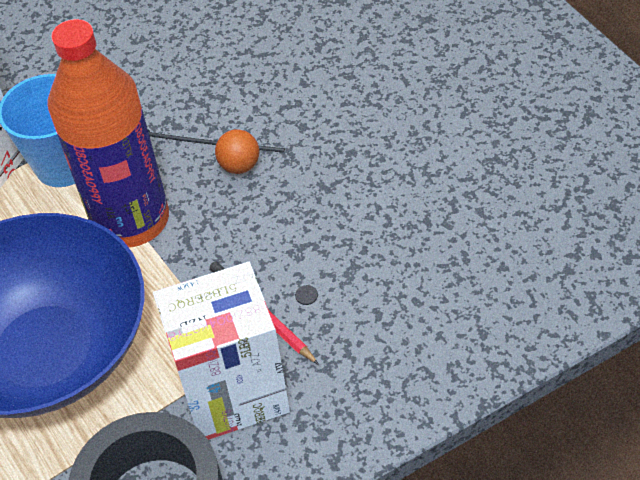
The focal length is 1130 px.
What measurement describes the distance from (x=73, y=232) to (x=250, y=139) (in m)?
0.178

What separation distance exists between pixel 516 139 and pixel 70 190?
0.407m

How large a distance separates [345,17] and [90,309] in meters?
0.411

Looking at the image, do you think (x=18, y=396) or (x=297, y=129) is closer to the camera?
(x=18, y=396)

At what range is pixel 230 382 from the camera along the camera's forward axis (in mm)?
808

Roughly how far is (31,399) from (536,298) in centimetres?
41.1

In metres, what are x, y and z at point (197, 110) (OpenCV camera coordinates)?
(-0.117, -0.123, 1.076)

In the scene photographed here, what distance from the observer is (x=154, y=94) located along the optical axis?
1092mm

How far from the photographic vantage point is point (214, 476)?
2.597 feet

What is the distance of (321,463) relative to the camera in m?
0.845

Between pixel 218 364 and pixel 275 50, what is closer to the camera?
pixel 218 364

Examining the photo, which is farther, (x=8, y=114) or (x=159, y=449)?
(x=8, y=114)

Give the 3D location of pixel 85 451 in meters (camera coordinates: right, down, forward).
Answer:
(-0.168, 0.151, 0.810)

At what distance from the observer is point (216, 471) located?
794 mm

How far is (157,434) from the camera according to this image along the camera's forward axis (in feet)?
2.693

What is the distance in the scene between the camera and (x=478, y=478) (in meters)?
1.698

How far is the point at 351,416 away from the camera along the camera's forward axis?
2.845ft

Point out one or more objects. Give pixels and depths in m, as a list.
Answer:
- coin (306, 295): 0.936 m
- ball (237, 151): 0.994 m
